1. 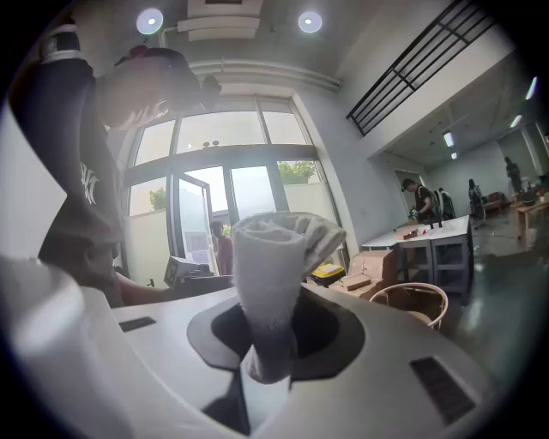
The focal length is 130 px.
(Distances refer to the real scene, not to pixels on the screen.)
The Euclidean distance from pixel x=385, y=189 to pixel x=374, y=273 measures two hundred eighteen centimetres.
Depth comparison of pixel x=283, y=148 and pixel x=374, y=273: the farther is pixel x=283, y=148.
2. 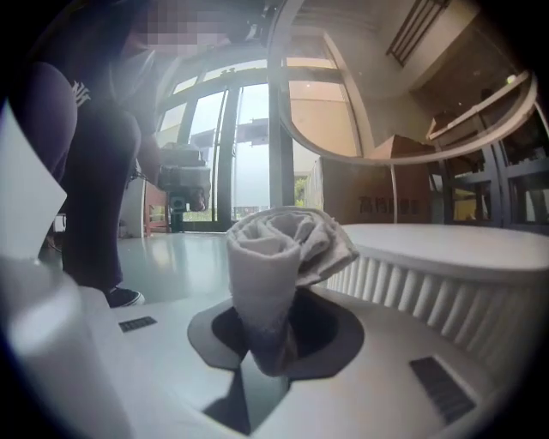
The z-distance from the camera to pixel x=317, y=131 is one hundred fifty-four centimetres.
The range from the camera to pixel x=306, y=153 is one hundred fifty-three centimetres.
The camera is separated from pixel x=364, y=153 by one hundred thirty-five centimetres.
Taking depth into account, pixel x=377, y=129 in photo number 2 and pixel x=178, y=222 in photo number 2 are two hundred ninety-five centimetres apart.
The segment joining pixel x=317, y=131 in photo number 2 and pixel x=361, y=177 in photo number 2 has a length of one hundred forty-eight centimetres.
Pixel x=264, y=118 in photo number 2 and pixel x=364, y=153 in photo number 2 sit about one hundred forty-four centimetres from each other.
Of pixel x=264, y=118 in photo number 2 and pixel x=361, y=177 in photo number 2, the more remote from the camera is pixel x=264, y=118 in photo number 2.
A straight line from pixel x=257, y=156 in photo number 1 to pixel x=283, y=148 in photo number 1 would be fifty-three centimetres long.
